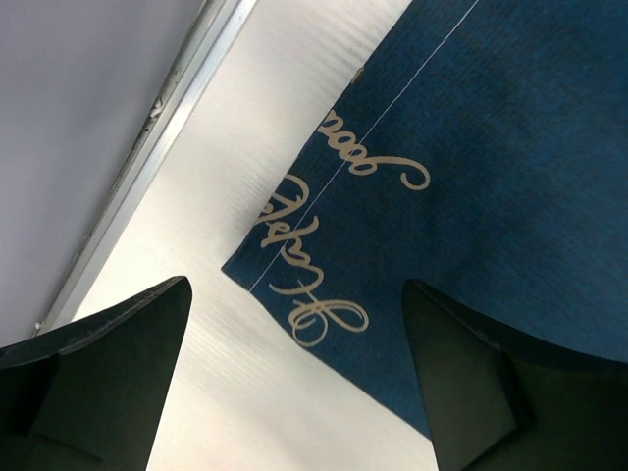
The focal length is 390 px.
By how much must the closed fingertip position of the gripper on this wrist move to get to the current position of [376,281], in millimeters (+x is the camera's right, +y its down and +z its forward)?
(36, 1, 29)

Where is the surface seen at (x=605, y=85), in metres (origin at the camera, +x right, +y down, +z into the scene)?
(0.106, -0.056, 0.135)

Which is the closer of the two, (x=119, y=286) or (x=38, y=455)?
(x=38, y=455)

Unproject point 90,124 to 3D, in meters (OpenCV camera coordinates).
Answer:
(-0.103, -0.056, 0.179)

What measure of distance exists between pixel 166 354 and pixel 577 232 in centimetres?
16.2

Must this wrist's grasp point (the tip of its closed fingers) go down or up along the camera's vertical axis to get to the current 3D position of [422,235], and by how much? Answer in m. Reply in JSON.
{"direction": "up", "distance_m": 0.020}

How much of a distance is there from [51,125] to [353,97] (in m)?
0.129

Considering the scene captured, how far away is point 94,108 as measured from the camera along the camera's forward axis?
0.173m

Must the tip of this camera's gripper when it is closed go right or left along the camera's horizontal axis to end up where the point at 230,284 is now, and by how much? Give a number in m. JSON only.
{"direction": "left", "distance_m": 0.036}

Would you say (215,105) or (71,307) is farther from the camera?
(71,307)

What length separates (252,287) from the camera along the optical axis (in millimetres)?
194

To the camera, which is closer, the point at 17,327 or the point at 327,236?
the point at 327,236

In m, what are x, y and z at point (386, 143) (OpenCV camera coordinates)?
(0.031, -0.041, 0.158)

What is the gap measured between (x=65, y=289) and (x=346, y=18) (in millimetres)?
230

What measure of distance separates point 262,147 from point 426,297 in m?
0.098

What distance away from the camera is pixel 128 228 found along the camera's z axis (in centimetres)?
20.4

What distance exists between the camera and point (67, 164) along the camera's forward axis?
0.609ft

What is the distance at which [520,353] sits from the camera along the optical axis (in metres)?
0.074

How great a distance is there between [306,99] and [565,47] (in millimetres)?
96

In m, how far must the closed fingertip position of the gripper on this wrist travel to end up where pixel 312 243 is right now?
0.034

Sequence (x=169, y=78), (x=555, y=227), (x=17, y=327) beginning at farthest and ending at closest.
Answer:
(x=17, y=327) > (x=169, y=78) > (x=555, y=227)

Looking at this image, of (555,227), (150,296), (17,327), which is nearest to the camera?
(150,296)

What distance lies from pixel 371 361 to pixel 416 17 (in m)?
0.153

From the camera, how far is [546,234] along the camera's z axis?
0.508 feet

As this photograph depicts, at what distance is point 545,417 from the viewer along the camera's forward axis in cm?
6.0

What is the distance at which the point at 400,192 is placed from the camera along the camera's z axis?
163mm

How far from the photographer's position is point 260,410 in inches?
8.69
